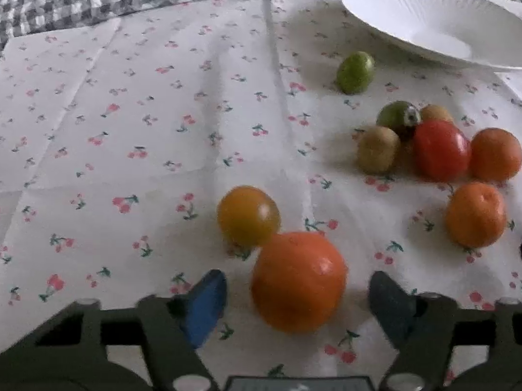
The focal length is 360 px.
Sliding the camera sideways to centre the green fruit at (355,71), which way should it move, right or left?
Right
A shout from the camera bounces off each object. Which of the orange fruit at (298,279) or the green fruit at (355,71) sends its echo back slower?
The green fruit
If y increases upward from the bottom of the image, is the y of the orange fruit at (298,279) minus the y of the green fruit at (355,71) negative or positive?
Negative
